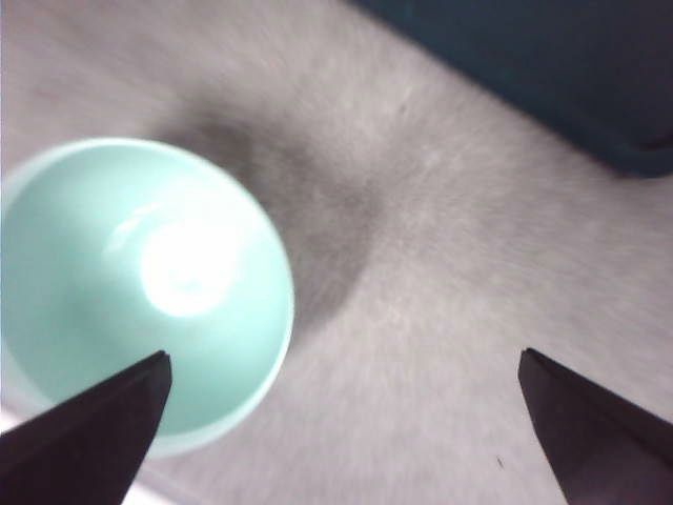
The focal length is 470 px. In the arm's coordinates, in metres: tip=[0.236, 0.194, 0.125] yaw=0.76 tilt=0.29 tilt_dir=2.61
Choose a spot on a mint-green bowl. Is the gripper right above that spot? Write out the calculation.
Mint-green bowl: at (137, 295)
Where the gripper would land: (363, 292)
Gap right in the image ≈ -0.106 m
Gap up in the image ≈ -0.003 m
Image right, in the arm's axes = (cos(yaw), sin(yaw)) = (cos(0.76), sin(0.76)) = (0.725, 0.689)
Image up, in the arm's axes = (-sin(yaw), cos(yaw)) = (-0.689, 0.725)
Move = gap right * image right + gap up * image up = -0.106 * (0.725, 0.689) + (-0.003) * (-0.689, 0.725) = (-0.075, -0.075) m
Goal = tip + move = (0.236, 0.194) + (-0.075, -0.075) = (0.161, 0.119) m
Length of the move = sqrt((-0.075)^2 + (-0.075)^2) = 0.106 m
Lined up (within 0.02 m)? 0.106 >= 0.02, so no
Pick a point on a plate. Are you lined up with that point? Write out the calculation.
Plate: at (547, 62)
Where the gripper would land: (363, 292)
Gap right in the image ≈ 0.076 m
Gap up in the image ≈ 0.103 m
Image right, in the arm's axes = (cos(yaw), sin(yaw)) = (cos(0.76), sin(0.76)) = (0.725, 0.689)
Image up, in the arm's axes = (-sin(yaw), cos(yaw)) = (-0.689, 0.725)
Move = gap right * image right + gap up * image up = 0.076 * (0.725, 0.689) + 0.103 * (-0.689, 0.725) = (-0.016, 0.127) m
Goal = tip + move = (0.236, 0.194) + (-0.016, 0.127) = (0.220, 0.321) m
Length of the move = sqrt((-0.016)^2 + 0.127^2) = 0.128 m
Lined up (within 0.02 m)? 0.128 >= 0.02, so no
